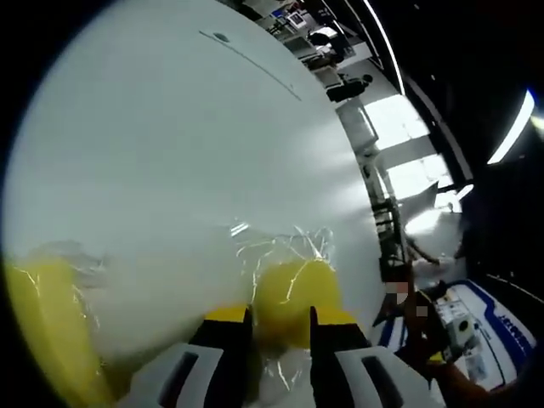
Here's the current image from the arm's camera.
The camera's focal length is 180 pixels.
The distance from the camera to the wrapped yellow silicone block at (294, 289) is 12 centimeters.
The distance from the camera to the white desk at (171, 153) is 10 centimeters.
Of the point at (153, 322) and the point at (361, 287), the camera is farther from the point at (361, 287).
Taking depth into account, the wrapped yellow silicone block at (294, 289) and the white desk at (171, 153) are 13 centimeters apart.
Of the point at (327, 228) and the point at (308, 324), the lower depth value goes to the point at (308, 324).
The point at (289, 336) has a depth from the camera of 11 centimeters.
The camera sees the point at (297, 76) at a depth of 42 centimeters.
